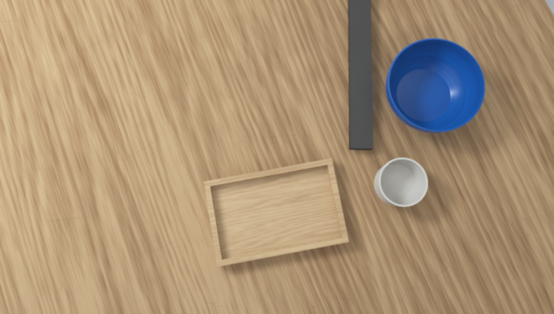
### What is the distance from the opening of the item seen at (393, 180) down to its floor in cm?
2.5

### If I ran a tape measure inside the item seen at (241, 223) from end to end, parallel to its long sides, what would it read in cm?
12.5

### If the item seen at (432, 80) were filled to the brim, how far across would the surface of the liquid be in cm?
9.6

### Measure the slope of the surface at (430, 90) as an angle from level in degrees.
0

